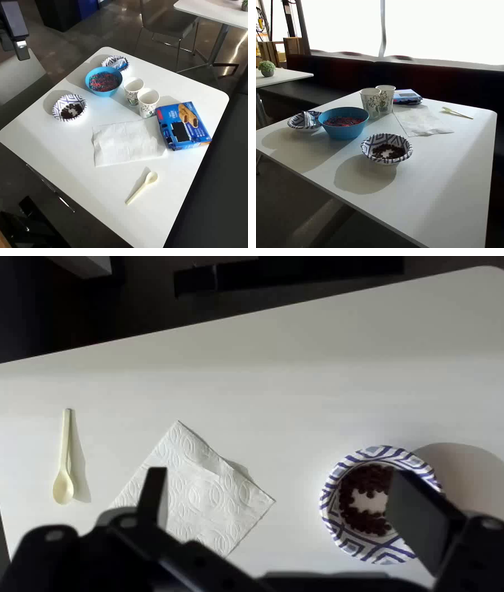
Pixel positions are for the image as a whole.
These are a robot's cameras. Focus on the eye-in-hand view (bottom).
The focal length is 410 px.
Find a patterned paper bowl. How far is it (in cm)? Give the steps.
Location: (333, 518)
Edge pixels: (356, 558), (396, 448)
Size in the image = √((396 - 356)² + (558 - 448)²) = 117 px
Actual size ≈ 14.8 cm
Depth = focal length · actual size / size in the image = 410 · 14.8 / 117 = 51.9 cm
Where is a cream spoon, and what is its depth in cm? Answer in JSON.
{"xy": [65, 462], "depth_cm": 63.2}
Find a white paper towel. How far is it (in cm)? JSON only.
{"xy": [207, 496], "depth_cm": 58.9}
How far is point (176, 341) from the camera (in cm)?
57.4
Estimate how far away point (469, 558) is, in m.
0.093
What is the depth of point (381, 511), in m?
0.541
